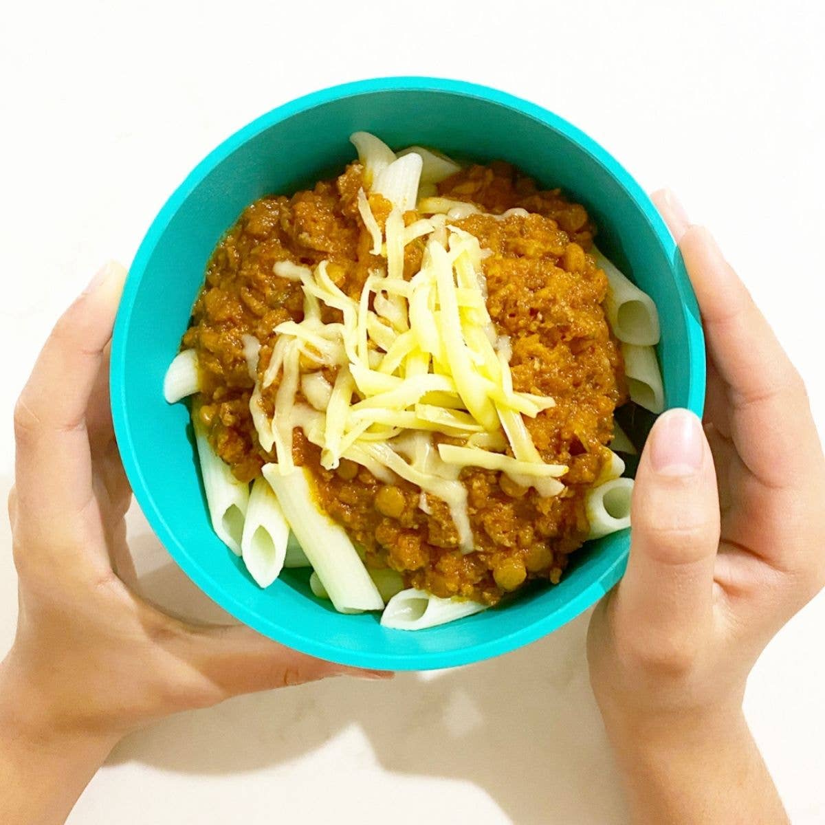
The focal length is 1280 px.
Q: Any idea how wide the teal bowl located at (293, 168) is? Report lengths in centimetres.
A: about 14.3 cm
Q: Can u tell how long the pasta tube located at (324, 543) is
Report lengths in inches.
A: about 1.7 in
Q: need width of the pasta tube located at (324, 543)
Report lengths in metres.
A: about 0.011 m
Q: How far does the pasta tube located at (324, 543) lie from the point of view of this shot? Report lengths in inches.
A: about 12.6 in
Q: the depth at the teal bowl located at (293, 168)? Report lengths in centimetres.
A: about 32.9 cm
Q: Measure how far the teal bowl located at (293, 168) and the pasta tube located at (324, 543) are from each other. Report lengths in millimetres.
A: about 96 mm
